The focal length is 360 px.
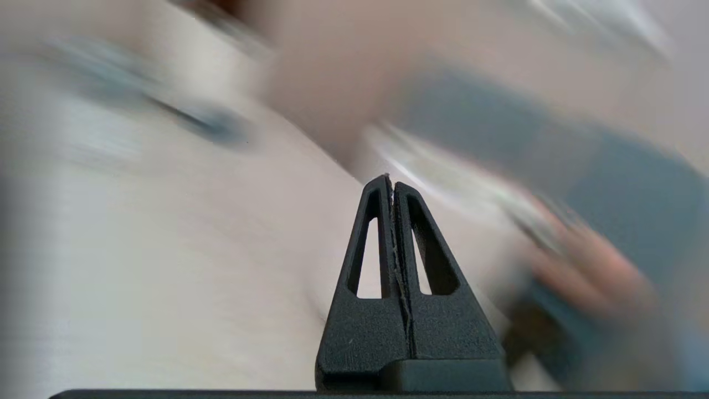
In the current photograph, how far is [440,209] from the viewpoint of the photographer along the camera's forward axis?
398 mm

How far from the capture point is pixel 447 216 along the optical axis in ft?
1.292
